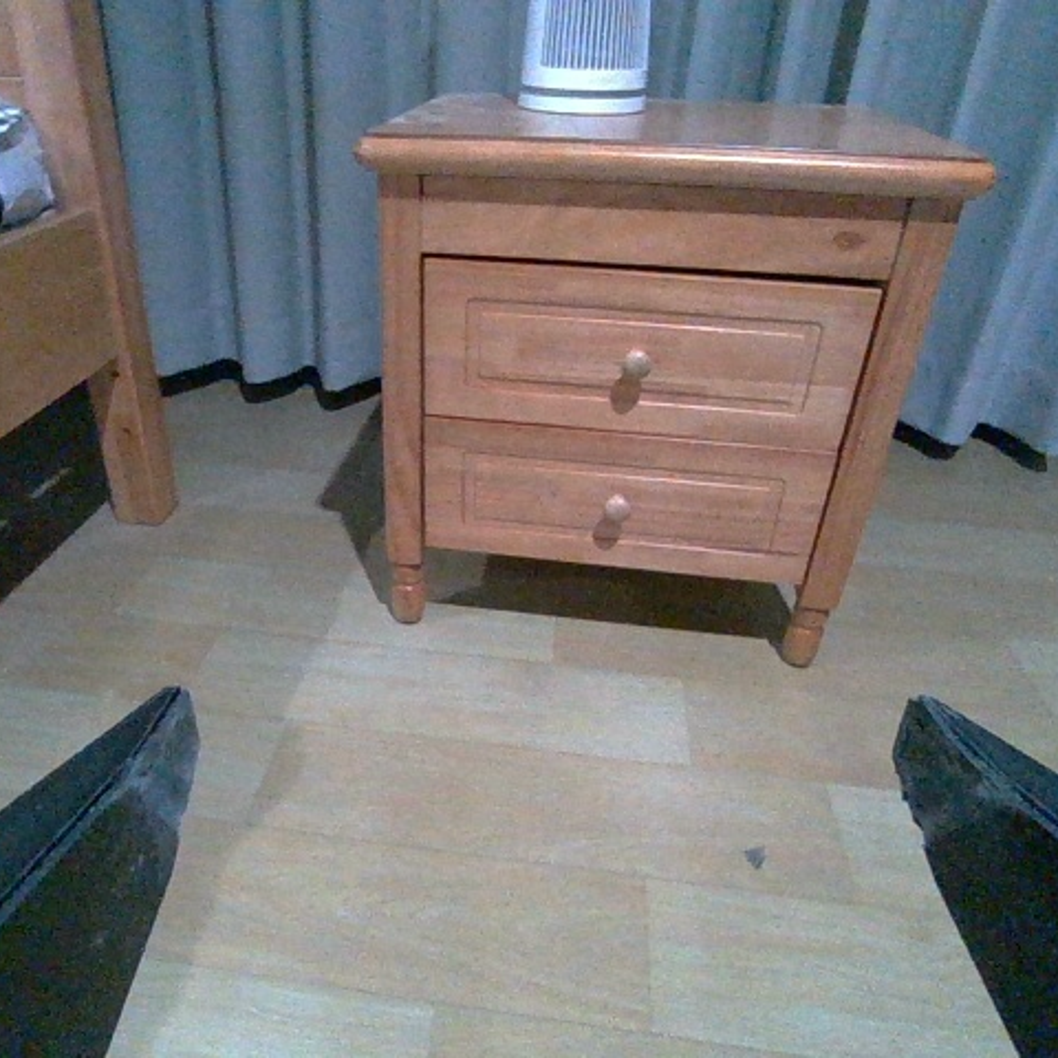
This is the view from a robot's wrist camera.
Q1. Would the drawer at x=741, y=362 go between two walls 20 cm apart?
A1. Yep.

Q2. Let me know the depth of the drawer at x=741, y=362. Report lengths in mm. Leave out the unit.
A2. 733

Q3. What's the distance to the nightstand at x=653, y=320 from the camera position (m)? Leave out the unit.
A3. 0.729

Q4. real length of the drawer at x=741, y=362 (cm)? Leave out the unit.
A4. 36.6

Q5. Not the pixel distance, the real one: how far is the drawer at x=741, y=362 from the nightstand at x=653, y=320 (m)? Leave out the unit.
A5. 0.082

